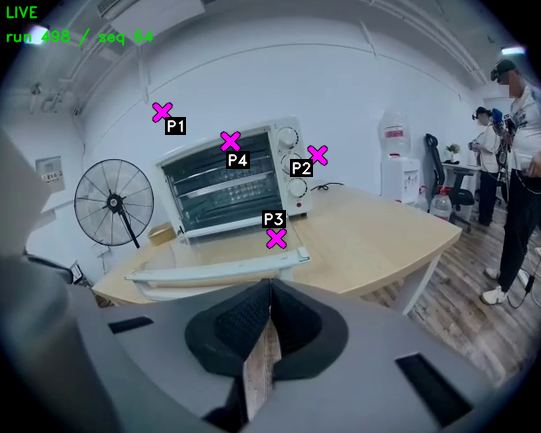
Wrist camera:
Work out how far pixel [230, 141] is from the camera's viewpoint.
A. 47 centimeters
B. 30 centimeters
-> B
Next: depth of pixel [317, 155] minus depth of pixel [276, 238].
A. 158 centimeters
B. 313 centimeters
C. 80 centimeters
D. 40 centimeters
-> C
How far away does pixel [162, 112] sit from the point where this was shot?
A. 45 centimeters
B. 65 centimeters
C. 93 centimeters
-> C
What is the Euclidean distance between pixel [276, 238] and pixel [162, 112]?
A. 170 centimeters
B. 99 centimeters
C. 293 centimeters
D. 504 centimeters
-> A
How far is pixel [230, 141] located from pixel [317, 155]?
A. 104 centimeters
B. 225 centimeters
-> A
